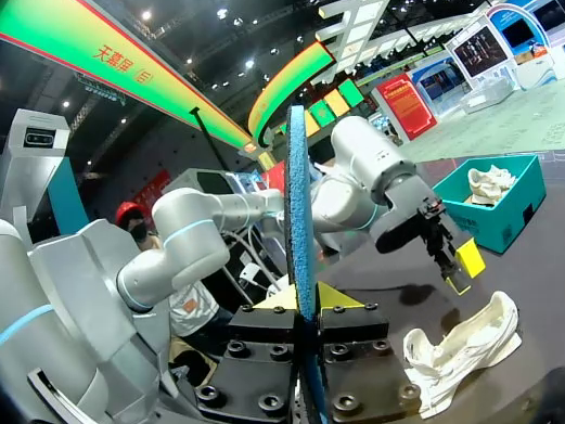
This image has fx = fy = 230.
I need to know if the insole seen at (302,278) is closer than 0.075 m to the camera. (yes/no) no
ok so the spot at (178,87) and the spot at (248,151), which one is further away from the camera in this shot Probably the spot at (248,151).
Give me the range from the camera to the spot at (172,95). Estimated at 5.53 m.
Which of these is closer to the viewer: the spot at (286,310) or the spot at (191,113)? Going with the spot at (286,310).
